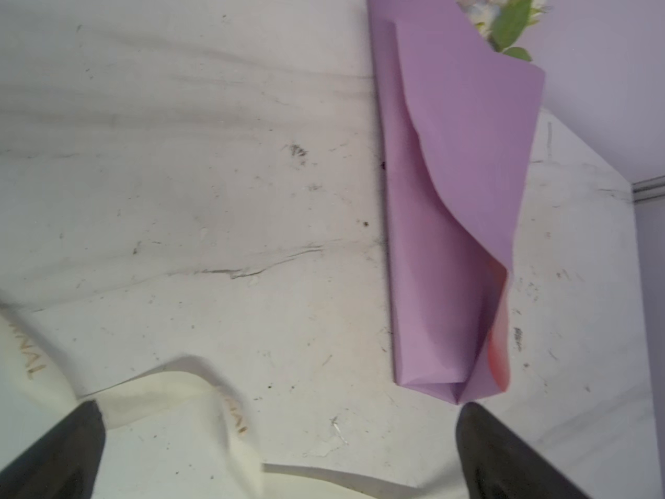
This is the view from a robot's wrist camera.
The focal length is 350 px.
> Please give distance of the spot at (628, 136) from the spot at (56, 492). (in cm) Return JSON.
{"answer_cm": 89.3}
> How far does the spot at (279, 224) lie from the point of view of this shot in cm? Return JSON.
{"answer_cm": 31.3}
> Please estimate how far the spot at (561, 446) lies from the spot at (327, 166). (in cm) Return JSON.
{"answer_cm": 43.7}
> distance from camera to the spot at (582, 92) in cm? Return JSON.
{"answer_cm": 62.8}
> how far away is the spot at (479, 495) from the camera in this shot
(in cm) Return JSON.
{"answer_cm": 9.5}
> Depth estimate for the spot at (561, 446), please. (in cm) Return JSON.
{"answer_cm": 49.4}
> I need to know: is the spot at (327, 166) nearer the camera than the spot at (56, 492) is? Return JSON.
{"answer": false}
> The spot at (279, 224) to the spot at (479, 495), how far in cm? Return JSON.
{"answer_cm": 24.6}
